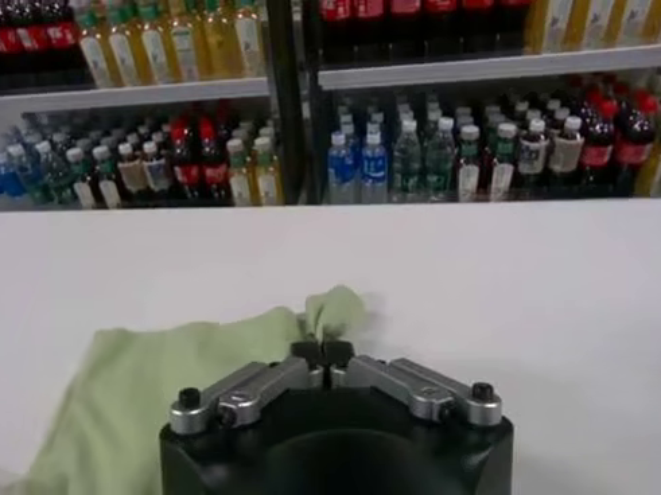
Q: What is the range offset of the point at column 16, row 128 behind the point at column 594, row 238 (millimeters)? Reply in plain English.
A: I'd say 990 mm.
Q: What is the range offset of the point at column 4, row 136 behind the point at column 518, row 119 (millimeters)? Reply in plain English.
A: I'd say 180 mm.
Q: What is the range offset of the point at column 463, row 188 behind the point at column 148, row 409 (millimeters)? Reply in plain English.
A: I'd say 833 mm.
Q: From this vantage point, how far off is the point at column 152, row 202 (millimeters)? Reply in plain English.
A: I'd estimate 1144 mm.
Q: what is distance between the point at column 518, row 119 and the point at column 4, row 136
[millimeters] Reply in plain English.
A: That's roughly 1383 mm.
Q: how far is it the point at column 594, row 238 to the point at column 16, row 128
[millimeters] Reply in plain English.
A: Just about 1518 mm.
